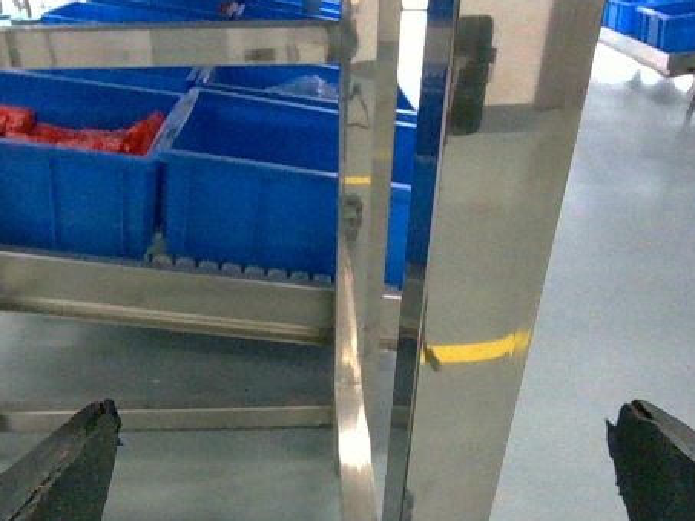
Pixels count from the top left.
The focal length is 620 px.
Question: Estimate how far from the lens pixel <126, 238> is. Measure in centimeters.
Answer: 89.6

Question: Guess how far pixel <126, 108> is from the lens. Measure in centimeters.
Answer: 111.5

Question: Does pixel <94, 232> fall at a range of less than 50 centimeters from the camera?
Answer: No

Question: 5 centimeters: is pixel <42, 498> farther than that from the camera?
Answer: Yes

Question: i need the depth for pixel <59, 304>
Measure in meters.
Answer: 0.885

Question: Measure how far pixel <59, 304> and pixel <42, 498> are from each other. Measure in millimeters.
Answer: 901

